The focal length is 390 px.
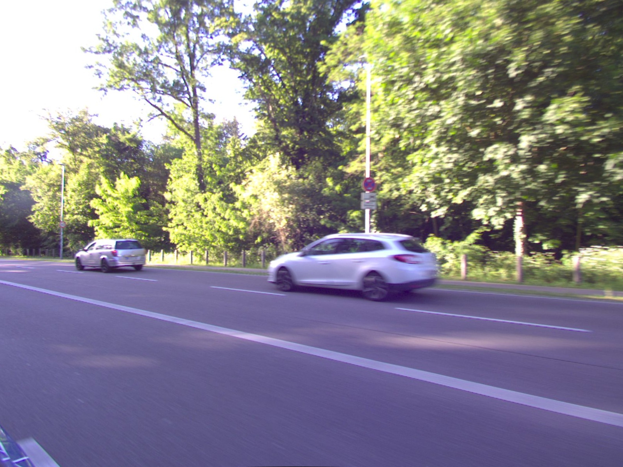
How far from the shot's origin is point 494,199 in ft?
46.5

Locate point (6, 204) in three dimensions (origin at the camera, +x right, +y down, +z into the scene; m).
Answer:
(-33.77, -3.08, 41.72)

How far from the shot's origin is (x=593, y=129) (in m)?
9.71

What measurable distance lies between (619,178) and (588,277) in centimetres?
316

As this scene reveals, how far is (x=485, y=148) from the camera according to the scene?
12.6 meters

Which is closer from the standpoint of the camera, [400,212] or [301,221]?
[400,212]

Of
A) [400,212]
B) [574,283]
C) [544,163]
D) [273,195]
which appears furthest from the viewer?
[273,195]

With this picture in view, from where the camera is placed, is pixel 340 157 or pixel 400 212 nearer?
pixel 400 212

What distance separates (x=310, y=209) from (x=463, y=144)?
10.4m

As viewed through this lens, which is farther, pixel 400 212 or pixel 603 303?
pixel 400 212

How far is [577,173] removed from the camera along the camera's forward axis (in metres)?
11.2

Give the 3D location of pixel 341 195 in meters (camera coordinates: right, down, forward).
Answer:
(1.73, -2.14, 22.48)

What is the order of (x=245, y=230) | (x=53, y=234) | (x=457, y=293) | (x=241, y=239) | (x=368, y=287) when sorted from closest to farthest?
(x=457, y=293)
(x=368, y=287)
(x=241, y=239)
(x=245, y=230)
(x=53, y=234)

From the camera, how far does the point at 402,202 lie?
935 inches

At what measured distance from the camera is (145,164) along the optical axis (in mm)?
38780

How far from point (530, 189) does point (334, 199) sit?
10.3 meters

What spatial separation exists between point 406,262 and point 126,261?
12.1 m

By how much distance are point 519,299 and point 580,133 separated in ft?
16.0

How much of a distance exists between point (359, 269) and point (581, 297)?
506 centimetres

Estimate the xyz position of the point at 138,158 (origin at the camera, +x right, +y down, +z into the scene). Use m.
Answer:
(-18.05, -7.55, 39.85)

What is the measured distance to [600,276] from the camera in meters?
12.4

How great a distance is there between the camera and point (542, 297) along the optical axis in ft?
29.1

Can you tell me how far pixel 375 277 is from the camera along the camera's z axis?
8484 mm
